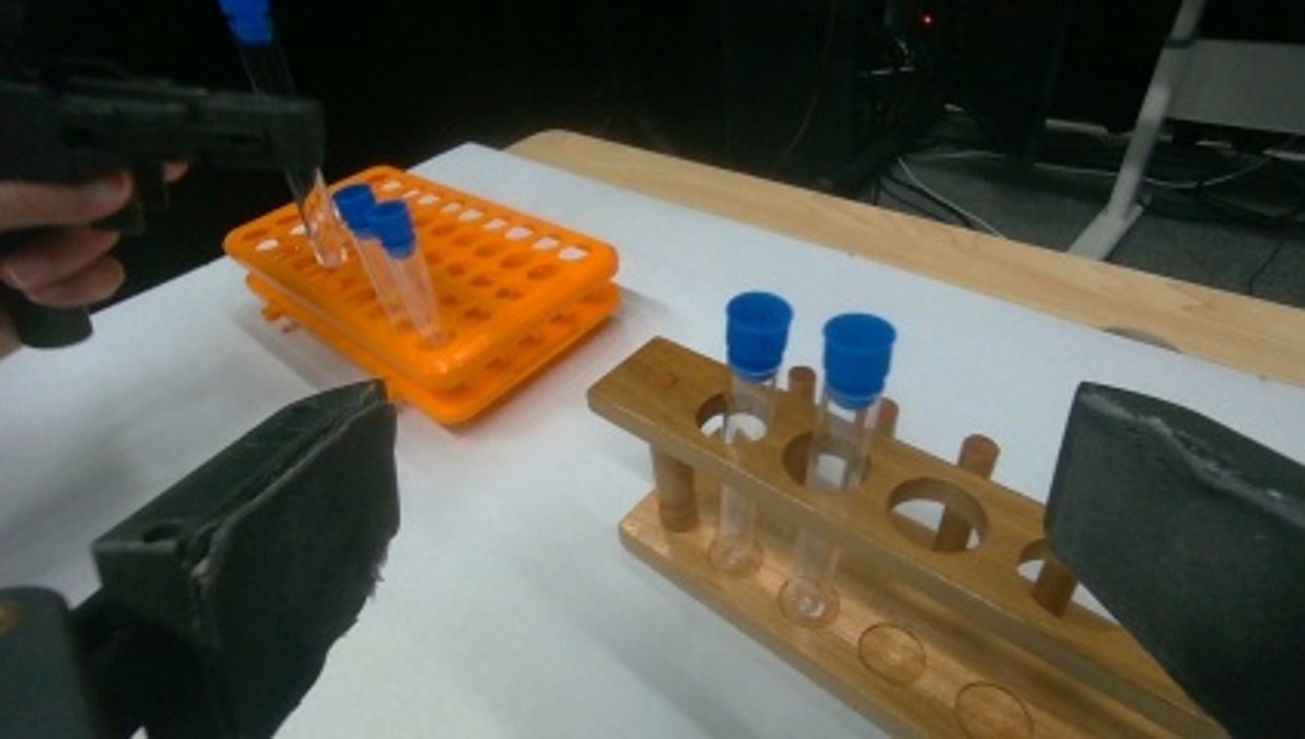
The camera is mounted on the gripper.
1. How wide is the blue cap located at (758,312), for grasping purposes?
1.4 cm.
2. I'm trying to tell which is farther from the camera, the blue cap located at (758,312) or the wooden tube rack located at (961,651).
[A] the wooden tube rack
[B] the blue cap
A
3. Estimate how far the blue cap located at (758,312) lies from the wooden tube rack located at (961,651) in the physical scene.
[A] 12.8 cm
[B] 119.7 cm
[C] 26.9 cm
[D] 56.8 cm
A
4. How long would the blue cap located at (758,312) be if I held it up to a ruler?
2.2 cm.
